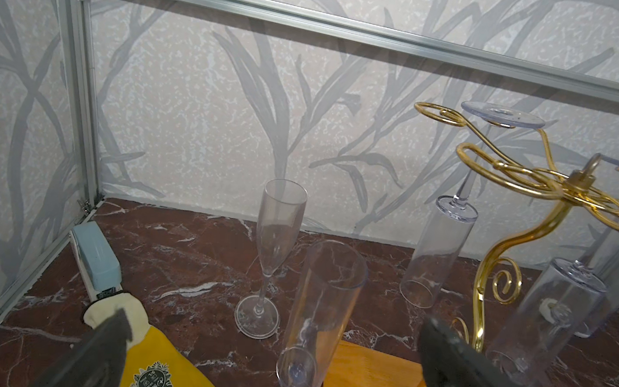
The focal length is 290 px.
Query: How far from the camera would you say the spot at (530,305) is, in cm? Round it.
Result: Maybe 36 centimeters.
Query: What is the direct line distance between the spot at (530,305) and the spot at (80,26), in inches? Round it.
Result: Best guess: 28 inches.
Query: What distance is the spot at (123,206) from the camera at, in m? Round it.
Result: Around 0.55 meters.
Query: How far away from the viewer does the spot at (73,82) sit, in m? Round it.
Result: 0.45 meters from the camera.
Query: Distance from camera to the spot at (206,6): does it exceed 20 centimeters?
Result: yes
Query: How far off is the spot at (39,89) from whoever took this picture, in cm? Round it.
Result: Roughly 40 centimeters.
